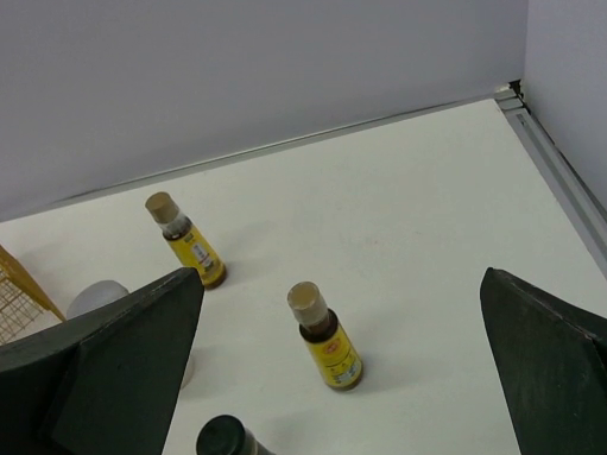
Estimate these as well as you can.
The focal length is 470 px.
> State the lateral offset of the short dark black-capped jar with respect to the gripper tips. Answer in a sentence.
The TCP must translate sideways to align with the short dark black-capped jar, by 8 cm to the left.
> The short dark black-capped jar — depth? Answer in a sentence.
The distance between the lens and the short dark black-capped jar is 36 cm.
